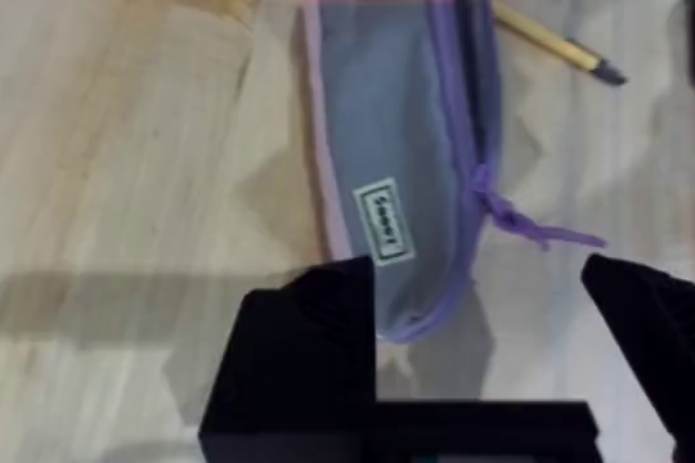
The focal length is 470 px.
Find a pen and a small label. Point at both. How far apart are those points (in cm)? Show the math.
Pen: at (512, 19), depth ≈ 35.4 cm
Small label: at (379, 198), depth ≈ 21.8 cm
Gap in the image plane ≈ 17.9 cm
Depth gap = 35.4 - 21.8 = 13.6 cm
Total distance = sqrt(gap in the image plane^2 + depth gap^2) = sqrt(17.9^2 + 13.6^2) = 22.5 cm
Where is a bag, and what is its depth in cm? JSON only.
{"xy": [404, 77], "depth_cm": 20.0}
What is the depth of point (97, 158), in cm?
23.3
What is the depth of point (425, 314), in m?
0.219
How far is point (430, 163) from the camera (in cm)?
20.1
